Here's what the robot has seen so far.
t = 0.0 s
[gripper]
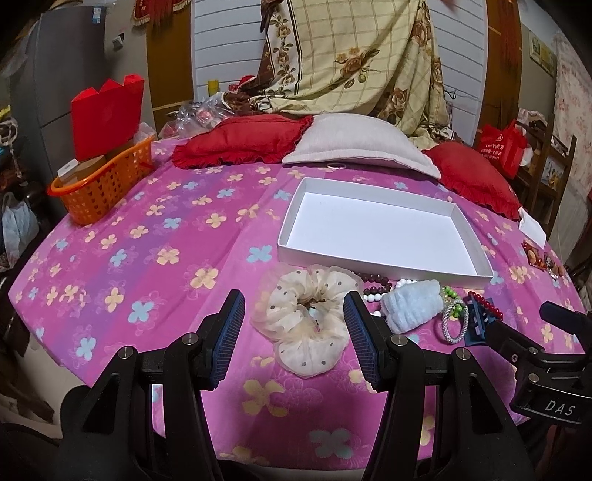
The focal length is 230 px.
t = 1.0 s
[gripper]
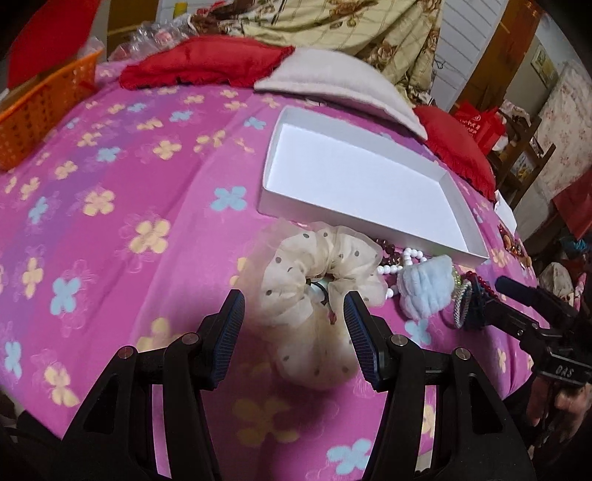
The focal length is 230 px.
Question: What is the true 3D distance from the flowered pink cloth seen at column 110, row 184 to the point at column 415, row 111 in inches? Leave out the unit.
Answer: 31.5

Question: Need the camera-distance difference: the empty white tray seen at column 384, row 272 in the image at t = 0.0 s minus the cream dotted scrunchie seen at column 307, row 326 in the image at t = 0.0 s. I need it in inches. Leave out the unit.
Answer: 2.7

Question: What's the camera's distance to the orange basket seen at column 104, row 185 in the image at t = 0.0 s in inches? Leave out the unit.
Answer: 14.4

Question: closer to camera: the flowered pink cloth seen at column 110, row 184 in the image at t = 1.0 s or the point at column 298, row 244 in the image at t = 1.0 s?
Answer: point at column 298, row 244 in the image at t = 1.0 s

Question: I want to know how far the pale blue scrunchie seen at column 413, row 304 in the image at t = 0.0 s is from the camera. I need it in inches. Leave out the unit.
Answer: 8.3

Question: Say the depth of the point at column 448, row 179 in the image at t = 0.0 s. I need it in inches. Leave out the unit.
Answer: 20.8

